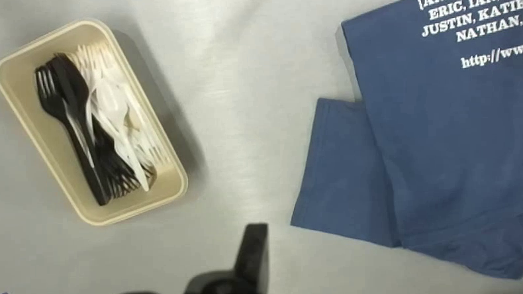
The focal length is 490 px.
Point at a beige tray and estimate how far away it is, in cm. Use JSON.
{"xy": [87, 31], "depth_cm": 52.1}
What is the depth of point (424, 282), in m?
0.65
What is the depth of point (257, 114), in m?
0.58
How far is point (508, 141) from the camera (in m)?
0.55
